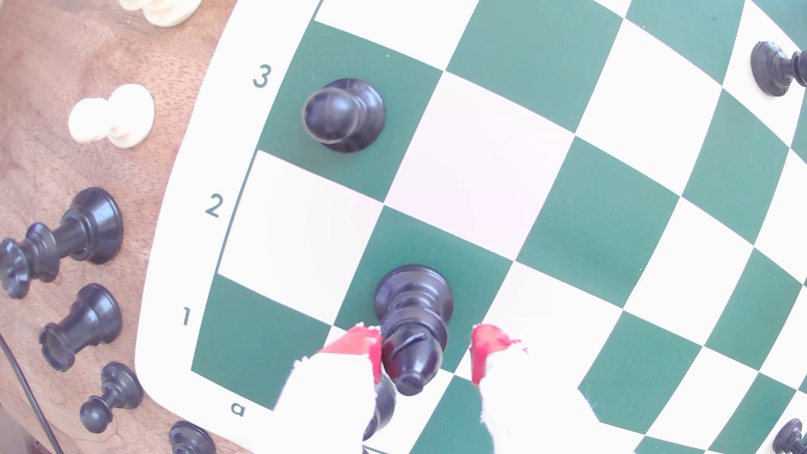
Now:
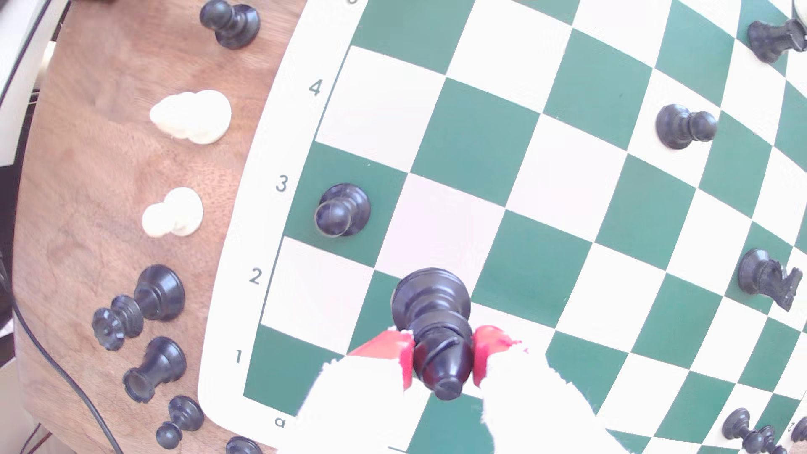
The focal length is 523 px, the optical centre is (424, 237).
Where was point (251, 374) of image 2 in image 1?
[202, 341]
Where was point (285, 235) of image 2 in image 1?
[260, 148]
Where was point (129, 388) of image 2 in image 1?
[46, 349]
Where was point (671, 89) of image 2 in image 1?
[764, 24]
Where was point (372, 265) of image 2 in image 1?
[381, 198]
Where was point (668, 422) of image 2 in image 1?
[726, 433]
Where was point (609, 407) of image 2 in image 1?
[668, 411]
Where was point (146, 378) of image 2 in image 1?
[64, 339]
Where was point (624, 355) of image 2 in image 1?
[697, 348]
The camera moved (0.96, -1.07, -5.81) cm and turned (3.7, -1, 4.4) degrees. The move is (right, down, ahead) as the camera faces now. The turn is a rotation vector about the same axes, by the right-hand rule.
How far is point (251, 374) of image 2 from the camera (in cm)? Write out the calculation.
Same point in image 1: (202, 341)
Lens distortion: too large to triangulate
Depth ≈ 19.8 cm
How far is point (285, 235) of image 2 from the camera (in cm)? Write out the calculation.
Same point in image 1: (260, 148)
Lens distortion: too large to triangulate
Depth ≈ 18.6 cm
